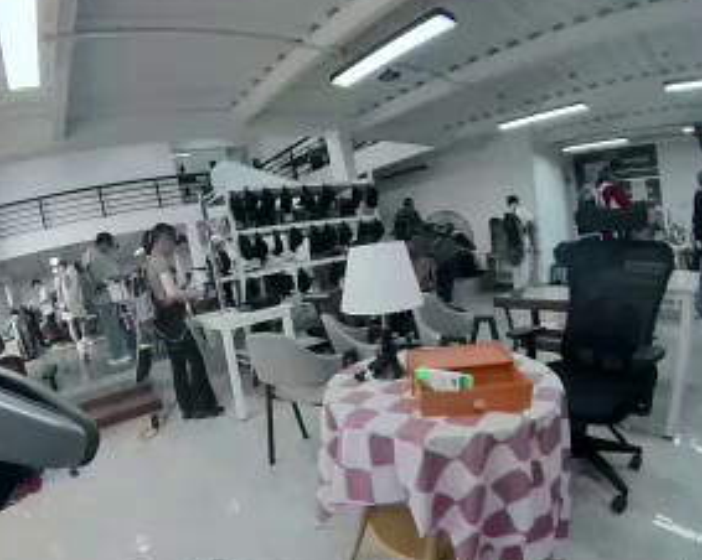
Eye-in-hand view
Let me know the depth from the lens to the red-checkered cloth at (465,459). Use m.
Approximately 0.713 m.
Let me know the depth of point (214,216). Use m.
Approximately 3.857 m.
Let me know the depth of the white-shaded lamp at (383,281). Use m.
Approximately 0.991 m.
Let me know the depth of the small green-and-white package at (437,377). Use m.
Approximately 0.844 m.
